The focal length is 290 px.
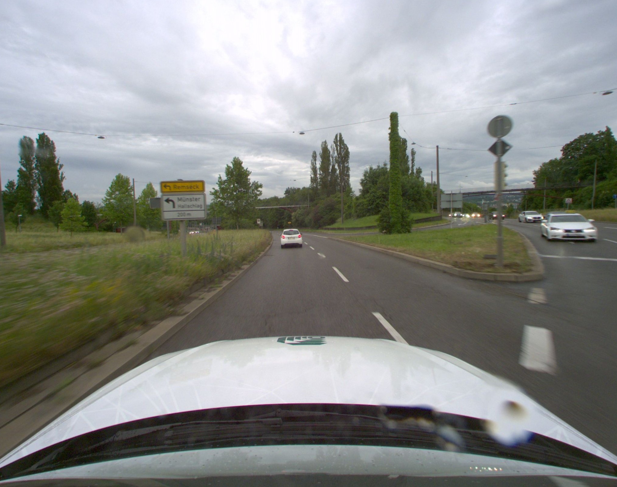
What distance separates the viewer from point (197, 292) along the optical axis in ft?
21.8

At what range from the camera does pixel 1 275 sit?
448cm

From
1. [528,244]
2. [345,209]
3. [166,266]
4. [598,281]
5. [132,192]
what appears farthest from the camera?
[345,209]

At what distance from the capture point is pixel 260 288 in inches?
300

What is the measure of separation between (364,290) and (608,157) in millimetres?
109383

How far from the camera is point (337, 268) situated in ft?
35.2

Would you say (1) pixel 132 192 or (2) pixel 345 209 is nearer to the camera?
(1) pixel 132 192

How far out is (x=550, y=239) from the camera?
53.2ft

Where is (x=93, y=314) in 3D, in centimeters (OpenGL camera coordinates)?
(-271, -88, -366)

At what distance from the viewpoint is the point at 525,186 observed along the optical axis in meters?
81.4

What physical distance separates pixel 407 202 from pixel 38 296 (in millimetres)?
52212

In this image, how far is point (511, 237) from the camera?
663 inches

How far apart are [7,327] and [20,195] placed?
94.2m

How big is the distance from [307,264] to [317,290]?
4928mm

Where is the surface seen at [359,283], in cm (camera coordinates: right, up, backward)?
(133, -104, -795)

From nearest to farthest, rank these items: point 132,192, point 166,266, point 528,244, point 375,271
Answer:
point 166,266, point 375,271, point 528,244, point 132,192

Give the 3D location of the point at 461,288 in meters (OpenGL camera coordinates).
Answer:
(3.59, -1.02, -7.13)

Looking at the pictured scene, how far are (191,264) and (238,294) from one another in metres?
1.80

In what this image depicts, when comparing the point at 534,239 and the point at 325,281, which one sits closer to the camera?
the point at 325,281

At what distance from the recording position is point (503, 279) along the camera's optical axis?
7.76 metres

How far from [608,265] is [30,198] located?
99.3 meters

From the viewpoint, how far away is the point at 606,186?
67688mm

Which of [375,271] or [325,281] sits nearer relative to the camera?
[325,281]
